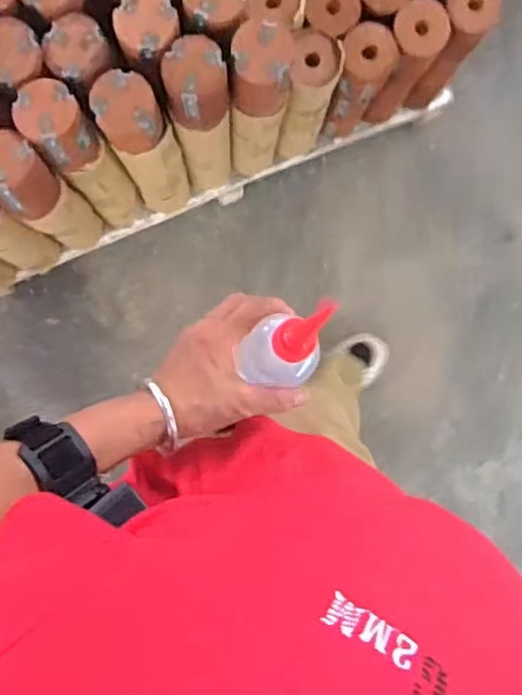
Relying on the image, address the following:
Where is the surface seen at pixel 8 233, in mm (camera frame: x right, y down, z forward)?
(-407, -184, 1072)

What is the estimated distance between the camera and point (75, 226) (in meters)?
1.164

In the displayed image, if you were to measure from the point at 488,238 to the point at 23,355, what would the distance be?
985mm

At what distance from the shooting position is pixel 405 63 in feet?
3.284

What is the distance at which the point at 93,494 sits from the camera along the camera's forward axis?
1.345 feet

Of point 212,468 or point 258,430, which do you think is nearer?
point 212,468

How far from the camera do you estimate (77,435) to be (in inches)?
15.75

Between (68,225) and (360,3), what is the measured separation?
0.580m

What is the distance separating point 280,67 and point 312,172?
55.0 cm

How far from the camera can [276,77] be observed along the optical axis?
33.38 inches

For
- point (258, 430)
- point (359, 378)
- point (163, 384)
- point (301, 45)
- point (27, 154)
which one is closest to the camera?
point (163, 384)

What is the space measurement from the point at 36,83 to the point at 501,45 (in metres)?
0.999

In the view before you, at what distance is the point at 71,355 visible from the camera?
1.323 m

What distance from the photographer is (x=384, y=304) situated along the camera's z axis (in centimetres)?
137.7

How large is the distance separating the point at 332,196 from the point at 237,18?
57.3cm

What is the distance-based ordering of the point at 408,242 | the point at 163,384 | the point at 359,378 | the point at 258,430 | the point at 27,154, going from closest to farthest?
the point at 163,384, the point at 258,430, the point at 27,154, the point at 359,378, the point at 408,242

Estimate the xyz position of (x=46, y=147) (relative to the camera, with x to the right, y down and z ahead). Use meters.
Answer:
(-0.266, -0.247, 0.829)

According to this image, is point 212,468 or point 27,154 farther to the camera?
point 27,154

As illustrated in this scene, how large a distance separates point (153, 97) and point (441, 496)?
96.8cm

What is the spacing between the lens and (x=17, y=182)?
834 mm

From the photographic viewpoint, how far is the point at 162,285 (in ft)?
4.490

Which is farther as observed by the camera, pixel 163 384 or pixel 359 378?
pixel 359 378

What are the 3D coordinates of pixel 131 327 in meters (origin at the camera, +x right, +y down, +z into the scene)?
(-0.263, -0.040, 1.349)
